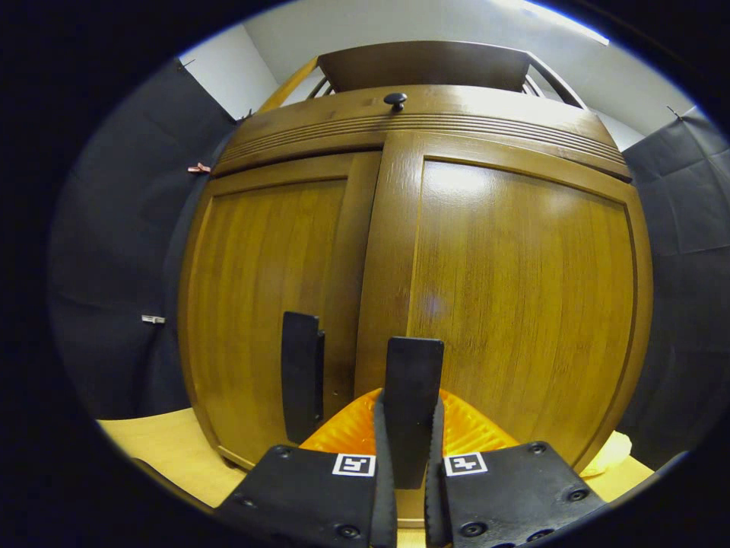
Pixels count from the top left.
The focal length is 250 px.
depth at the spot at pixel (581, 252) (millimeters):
135
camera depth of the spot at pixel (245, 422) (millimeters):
214
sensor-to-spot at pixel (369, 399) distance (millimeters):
117
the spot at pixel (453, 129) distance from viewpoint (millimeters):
193
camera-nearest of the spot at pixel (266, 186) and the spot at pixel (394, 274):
spot at pixel (394, 274)
